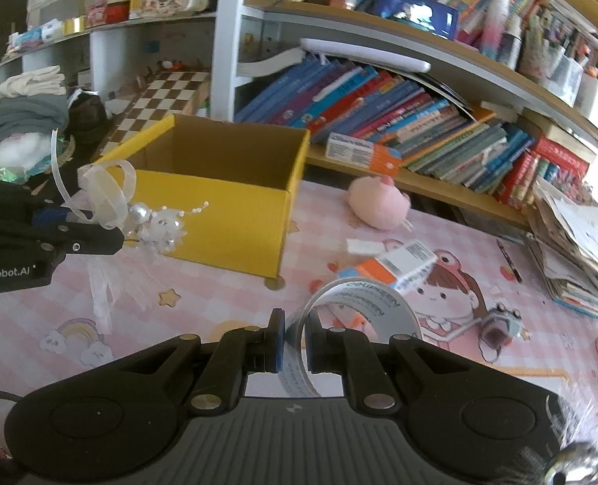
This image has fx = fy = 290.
Question: The small grey toy at (499, 326) — depth?
Answer: 29.2 cm.

Question: For this photo, is the pink plush pig at (378, 204) or point (56, 281) closer to the camera?
Answer: Point (56, 281).

Question: What's the camera's distance to the box at (230, 220)?
Answer: 30.0 cm.

Question: Given point (105, 134) and the orange-and-white carton at (396, 266), return the one farther from the camera.
Answer: Point (105, 134).

Question: what's the real distance point (368, 120) to the small grey toy at (499, 326)
Answer: 44.5 cm.

Question: Okay, point (278, 383) versus point (104, 70): which one's closer to the camera?
Answer: Point (278, 383).

Question: how far is it the pink plush pig at (378, 204) to the box at (230, 220)
Answer: 22.6 cm.

